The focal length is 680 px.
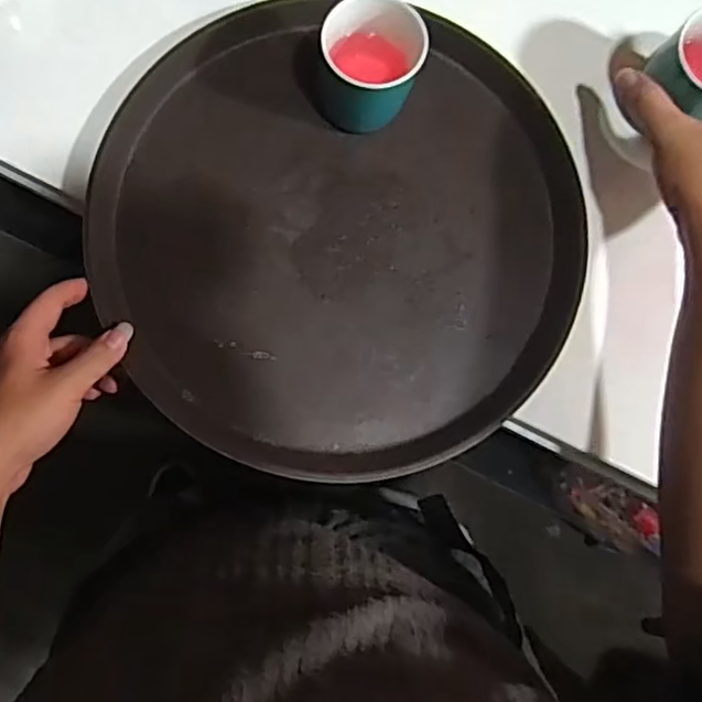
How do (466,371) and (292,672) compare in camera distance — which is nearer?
(292,672)

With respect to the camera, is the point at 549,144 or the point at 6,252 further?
the point at 6,252

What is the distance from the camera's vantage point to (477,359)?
0.489 meters

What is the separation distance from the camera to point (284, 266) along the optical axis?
48.3 centimetres

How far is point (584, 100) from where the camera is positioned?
0.515 meters

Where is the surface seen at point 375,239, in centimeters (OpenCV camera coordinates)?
(1.6, -8.2, 49.3)

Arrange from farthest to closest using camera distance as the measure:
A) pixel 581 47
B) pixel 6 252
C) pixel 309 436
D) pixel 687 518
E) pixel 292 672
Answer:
pixel 6 252 > pixel 581 47 > pixel 309 436 > pixel 687 518 > pixel 292 672

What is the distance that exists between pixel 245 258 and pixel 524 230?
200mm

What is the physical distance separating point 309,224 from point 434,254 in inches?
3.63

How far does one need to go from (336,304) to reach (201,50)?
0.213 metres

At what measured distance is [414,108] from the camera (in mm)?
498

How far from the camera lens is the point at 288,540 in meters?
0.394

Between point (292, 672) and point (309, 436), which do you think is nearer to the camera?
point (292, 672)

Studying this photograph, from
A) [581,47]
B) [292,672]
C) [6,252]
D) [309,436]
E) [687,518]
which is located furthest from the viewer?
[6,252]

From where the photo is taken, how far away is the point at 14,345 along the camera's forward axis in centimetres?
40.4

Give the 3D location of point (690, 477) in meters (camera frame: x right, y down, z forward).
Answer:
(0.181, 0.066, 0.403)

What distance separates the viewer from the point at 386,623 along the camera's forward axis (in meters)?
0.334

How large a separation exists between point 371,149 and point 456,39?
0.340ft

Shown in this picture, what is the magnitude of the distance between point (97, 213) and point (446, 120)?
0.856ft

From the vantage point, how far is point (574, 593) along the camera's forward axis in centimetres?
136.0

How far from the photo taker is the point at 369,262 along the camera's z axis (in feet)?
1.612

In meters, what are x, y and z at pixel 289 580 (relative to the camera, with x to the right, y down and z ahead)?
(-0.033, 0.112, 0.353)

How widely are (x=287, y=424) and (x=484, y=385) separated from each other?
0.453 ft
